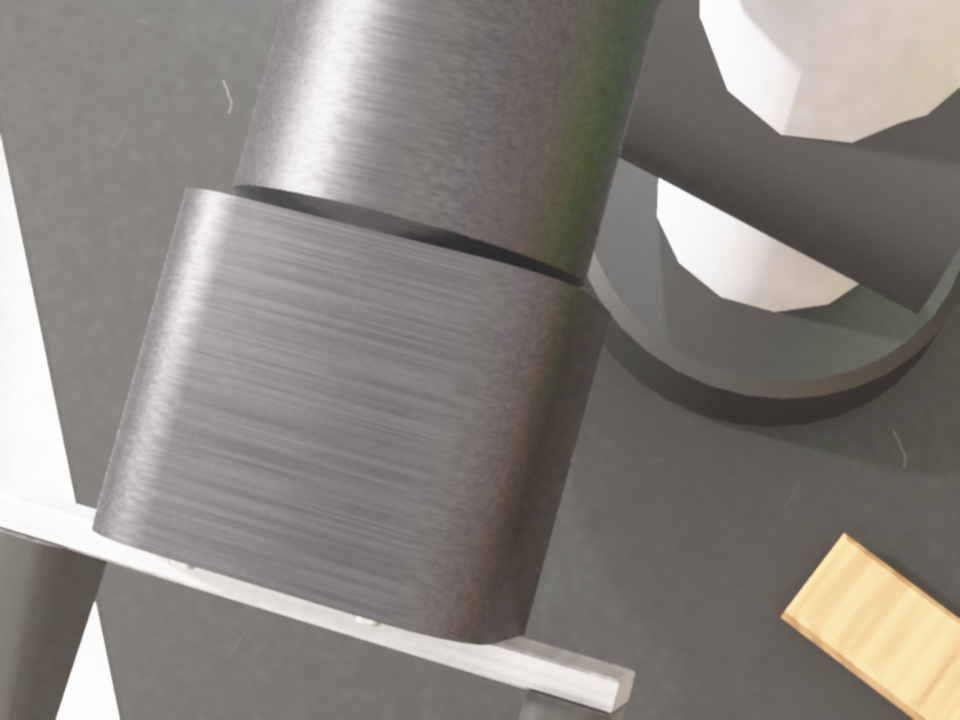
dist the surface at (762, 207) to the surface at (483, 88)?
0.163 m
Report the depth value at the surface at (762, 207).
0.441 m
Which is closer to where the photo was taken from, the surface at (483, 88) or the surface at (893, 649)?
the surface at (483, 88)
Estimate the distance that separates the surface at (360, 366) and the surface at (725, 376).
0.244 m
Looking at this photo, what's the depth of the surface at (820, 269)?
0.499 m
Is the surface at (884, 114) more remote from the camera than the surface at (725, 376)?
no
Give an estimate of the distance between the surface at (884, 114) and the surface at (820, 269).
0.101 m
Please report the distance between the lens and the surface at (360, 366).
0.293 m
